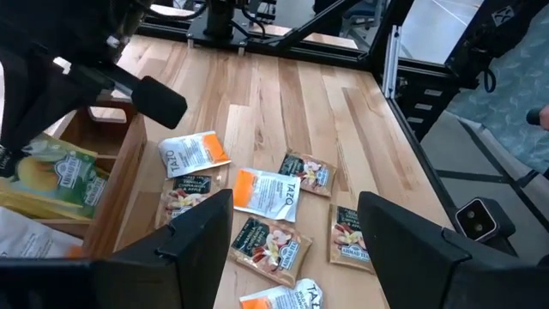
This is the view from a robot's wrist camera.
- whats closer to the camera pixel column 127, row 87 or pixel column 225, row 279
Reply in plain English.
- In the depth comparison of pixel column 127, row 87 and pixel column 225, row 279, the closer one is pixel column 127, row 87.
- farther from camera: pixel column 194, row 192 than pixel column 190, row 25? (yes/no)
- no
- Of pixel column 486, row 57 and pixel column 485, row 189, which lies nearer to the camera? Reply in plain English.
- Between pixel column 486, row 57 and pixel column 485, row 189, the one that comes first in depth is pixel column 486, row 57.
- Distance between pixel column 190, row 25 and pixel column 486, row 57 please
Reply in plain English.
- The Euclidean distance from pixel column 190, row 25 to pixel column 486, row 57 measures 689mm.
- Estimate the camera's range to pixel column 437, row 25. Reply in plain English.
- Looking through the camera, pixel column 437, row 25 is about 2939mm away.
